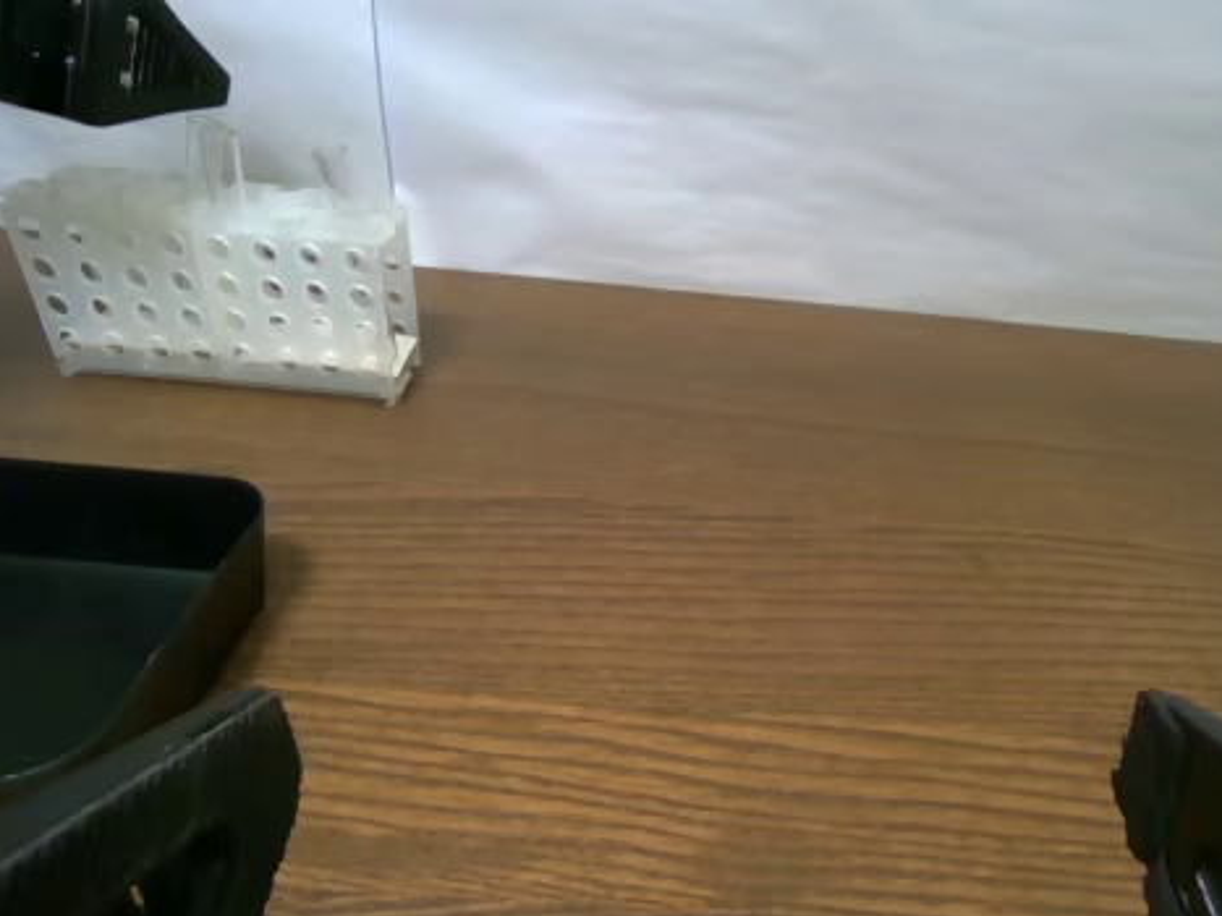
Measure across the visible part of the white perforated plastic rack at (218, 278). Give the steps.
Actual size ≈ 13.0 cm
Opposite edges: (202, 379), (224, 127)
Size in the image = √((224 − 202)² + (379 − 127)²) = 253 px
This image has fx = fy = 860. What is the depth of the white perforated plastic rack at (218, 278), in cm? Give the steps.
Depth = focal length × actual size / size in the image = 860 × 13.0 / 253 = 44.2 cm
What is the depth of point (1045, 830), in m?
0.284
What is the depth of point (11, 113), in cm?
55.9
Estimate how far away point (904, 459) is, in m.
0.468
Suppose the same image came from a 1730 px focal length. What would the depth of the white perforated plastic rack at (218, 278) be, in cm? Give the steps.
Depth = focal length × actual size / size in the image = 1730 × 13.0 / 253 = 88.9 cm
